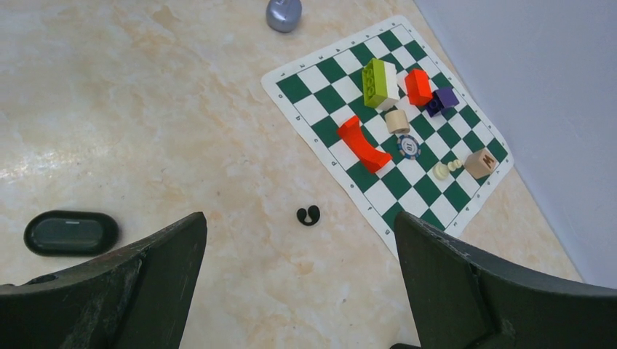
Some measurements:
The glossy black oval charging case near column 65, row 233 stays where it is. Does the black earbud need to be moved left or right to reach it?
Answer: left
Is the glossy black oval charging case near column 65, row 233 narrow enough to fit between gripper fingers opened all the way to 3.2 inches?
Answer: Yes
